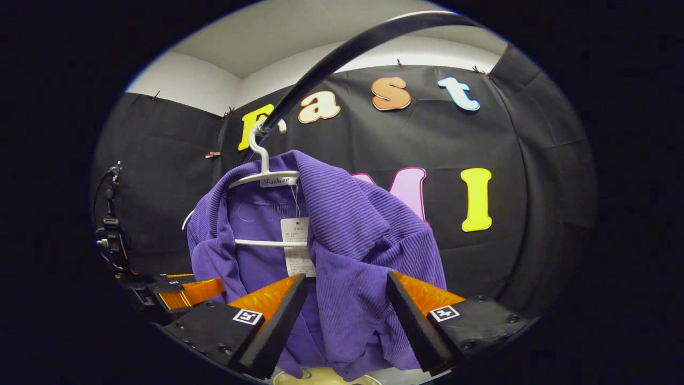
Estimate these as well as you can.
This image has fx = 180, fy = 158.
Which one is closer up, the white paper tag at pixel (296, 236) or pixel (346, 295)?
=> pixel (346, 295)
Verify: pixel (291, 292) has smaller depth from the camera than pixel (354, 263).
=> yes
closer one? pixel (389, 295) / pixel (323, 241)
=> pixel (389, 295)
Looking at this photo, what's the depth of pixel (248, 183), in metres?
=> roughly 0.21m
